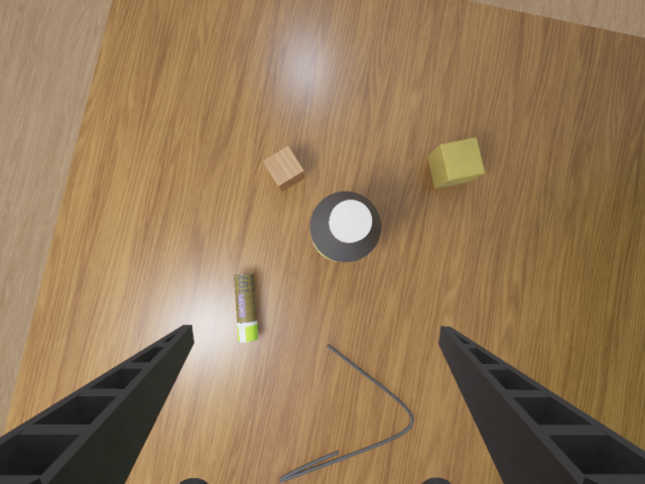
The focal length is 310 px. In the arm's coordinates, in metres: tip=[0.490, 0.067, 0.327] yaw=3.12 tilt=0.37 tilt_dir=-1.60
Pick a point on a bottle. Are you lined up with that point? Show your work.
Bottle: pixel (345, 227)
Spot straight below the gripper: (316, 283)
Error right in the image: about 0.019 m
Error up in the image: about 0.049 m
Image right, in the arm's axes = (cos(yaw), sin(yaw)) = (cos(3.12), sin(3.12)) = (-1.000, 0.022)
Image up, in the arm's axes = (-sin(yaw), cos(yaw)) = (-0.022, -1.000)
Move = error right * image right + error up * image up = 0.019 * (-1.000, 0.022) + 0.049 * (-0.022, -1.000) = (-0.020, -0.049) m
Goal = tip + move = (0.490, 0.067) + (-0.020, -0.049) = (0.470, 0.018) m
Length of the move = sqrt((-0.020)^2 + (-0.049)^2) = 0.053 m
Lined up (within 0.02 m)? 0.053 >= 0.02, so no
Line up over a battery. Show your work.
Battery: pixel (246, 308)
Spot straight below the gripper: (316, 283)
Error right in the image: about -0.072 m
Error up in the image: about -0.025 m
Image right, in the arm's axes = (cos(yaw), sin(yaw)) = (cos(3.12), sin(3.12)) = (-1.000, 0.022)
Image up, in the arm's axes = (-sin(yaw), cos(yaw)) = (-0.022, -1.000)
Move = error right * image right + error up * image up = -0.072 * (-1.000, 0.022) + (-0.025) * (-0.022, -1.000) = (0.073, 0.023) m
Goal = tip + move = (0.490, 0.067) + (0.073, 0.023) = (0.563, 0.090) m
Length of the move = sqrt(0.073^2 + 0.023^2) = 0.077 m
Lined up before moving (within 0.02 m)? 0.077 >= 0.02, so no
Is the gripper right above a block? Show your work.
Block: pixel (284, 168)
Spot straight below the gripper: (316, 283)
Error right in the image: about -0.035 m
Error up in the image: about 0.119 m
Image right, in the arm's axes = (cos(yaw), sin(yaw)) = (cos(3.12), sin(3.12)) = (-1.000, 0.022)
Image up, in the arm's axes = (-sin(yaw), cos(yaw)) = (-0.022, -1.000)
Move = error right * image right + error up * image up = -0.035 * (-1.000, 0.022) + 0.119 * (-0.022, -1.000) = (0.032, -0.120) m
Goal = tip + move = (0.490, 0.067) + (0.032, -0.120) = (0.522, -0.053) m
Length of the move = sqrt(0.032^2 + (-0.120)^2) = 0.124 m
Lined up (within 0.02 m)? 0.124 >= 0.02, so no
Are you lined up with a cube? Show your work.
Cube: pixel (456, 162)
Spot straight below the gripper: (316, 283)
Error right in the image: about 0.140 m
Error up in the image: about 0.126 m
Image right, in the arm's axes = (cos(yaw), sin(yaw)) = (cos(3.12), sin(3.12)) = (-1.000, 0.022)
Image up, in the arm's axes = (-sin(yaw), cos(yaw)) = (-0.022, -1.000)
Move = error right * image right + error up * image up = 0.140 * (-1.000, 0.022) + 0.126 * (-0.022, -1.000) = (-0.143, -0.123) m
Goal = tip + move = (0.490, 0.067) + (-0.143, -0.123) = (0.347, -0.056) m
Length of the move = sqrt((-0.143)^2 + (-0.123)^2) = 0.189 m
Lined up (within 0.02 m)? 0.189 >= 0.02, so no
